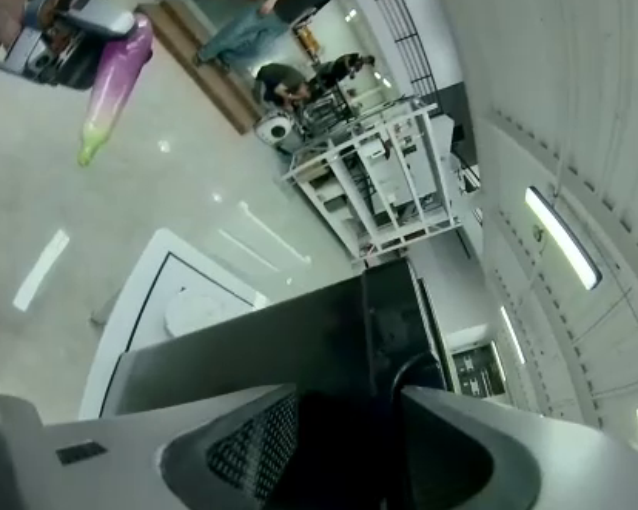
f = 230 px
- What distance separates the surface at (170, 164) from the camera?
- It's roughly 1.546 m from the lens.
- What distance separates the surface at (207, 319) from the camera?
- It's roughly 0.517 m from the lens.
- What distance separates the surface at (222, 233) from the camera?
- It's roughly 0.772 m from the lens.
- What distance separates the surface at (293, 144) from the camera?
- It's roughly 3.122 m from the lens.
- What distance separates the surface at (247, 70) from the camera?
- It's roughly 2.528 m from the lens.
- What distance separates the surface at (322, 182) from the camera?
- It's roughly 3.132 m from the lens.
